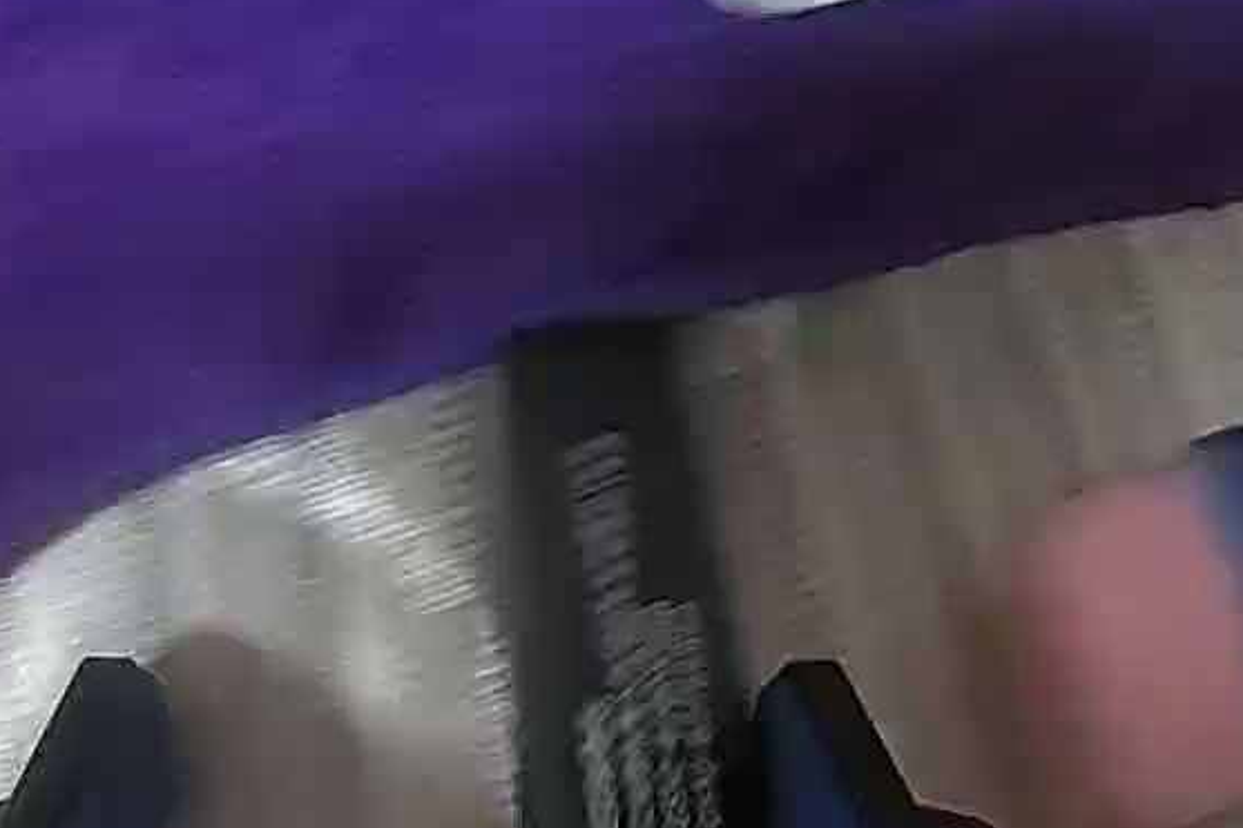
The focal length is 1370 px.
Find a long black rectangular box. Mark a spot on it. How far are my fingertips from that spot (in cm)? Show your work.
Where the fingertips would meet: pixel (451, 698), depth ~ 13.1 cm
Long black rectangular box: pixel (646, 759), depth ~ 10.7 cm
Ahead = object depth - fingertip depth = 10.7 - 13.1 = -2.4 cm
Right of the fingertips ~ 1.6 cm
Down from the fingertips ~ -0.1 cm
Straight-line distance = sqrt(ahead**2 + right**2 + down**2) = sqrt((-2.4)**2 + 1.6**2 + (-0.1)**2) = 2.9 cm
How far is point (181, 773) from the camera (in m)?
0.123
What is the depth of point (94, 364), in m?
0.112
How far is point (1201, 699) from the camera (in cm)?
10.6
